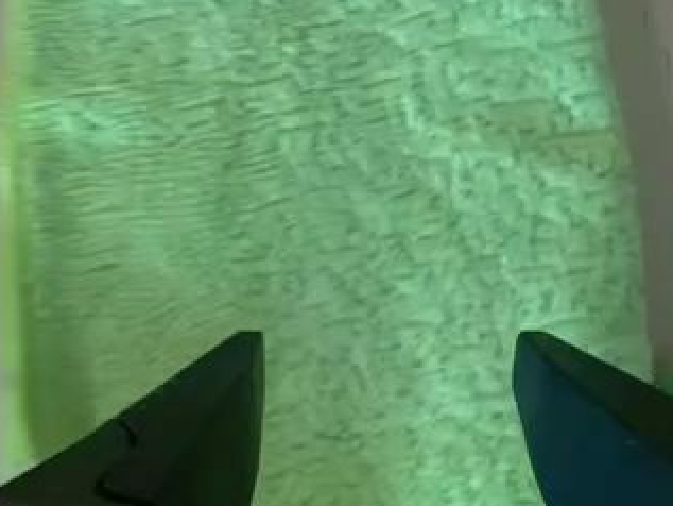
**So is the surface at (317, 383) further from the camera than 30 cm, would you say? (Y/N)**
N

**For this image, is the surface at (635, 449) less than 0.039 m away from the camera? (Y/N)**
N

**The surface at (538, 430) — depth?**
9.6 cm

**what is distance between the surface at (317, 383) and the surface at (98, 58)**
9.5 cm

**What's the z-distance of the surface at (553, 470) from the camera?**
9.2 cm

